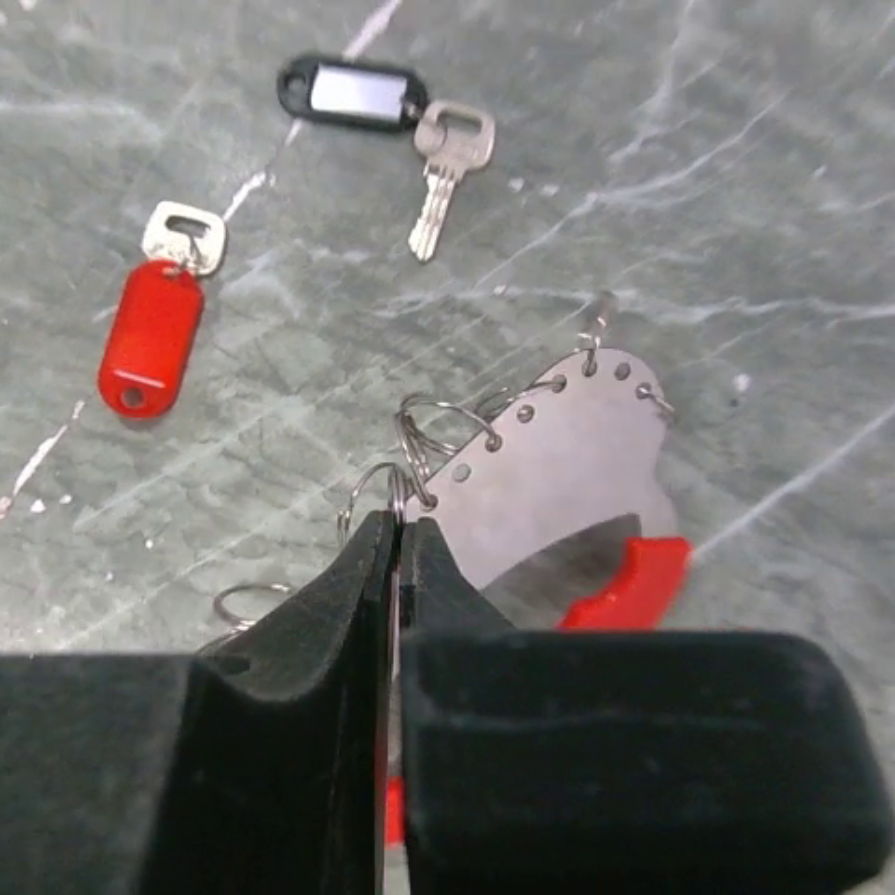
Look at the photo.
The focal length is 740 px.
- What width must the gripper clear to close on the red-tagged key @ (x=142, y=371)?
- 2.2 centimeters
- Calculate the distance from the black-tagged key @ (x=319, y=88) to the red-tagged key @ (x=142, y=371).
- 10.7 centimeters
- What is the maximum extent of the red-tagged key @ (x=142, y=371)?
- 6.9 centimeters
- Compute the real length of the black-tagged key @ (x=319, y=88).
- 4.9 centimeters
